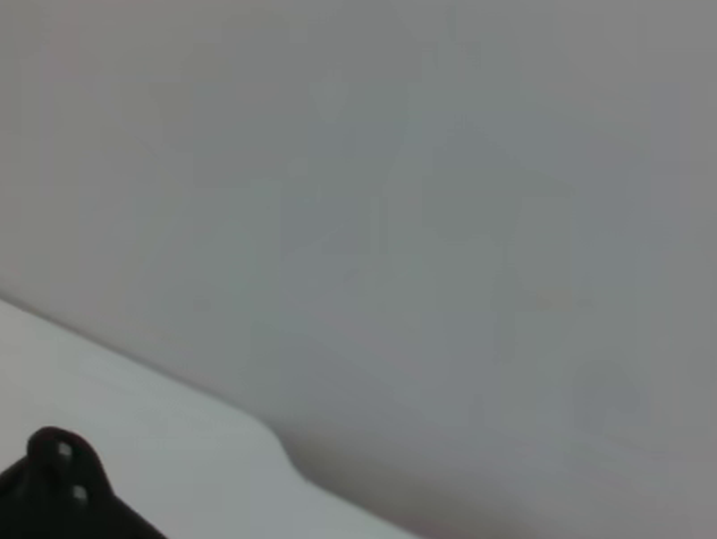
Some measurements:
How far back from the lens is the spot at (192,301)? around 52.8 centimeters
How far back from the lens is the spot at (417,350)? around 47.5 centimeters
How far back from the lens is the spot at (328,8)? around 41.4 centimeters
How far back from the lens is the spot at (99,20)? around 47.3 centimeters
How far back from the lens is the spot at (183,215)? around 50.4 centimeters
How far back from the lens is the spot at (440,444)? around 49.6 centimeters
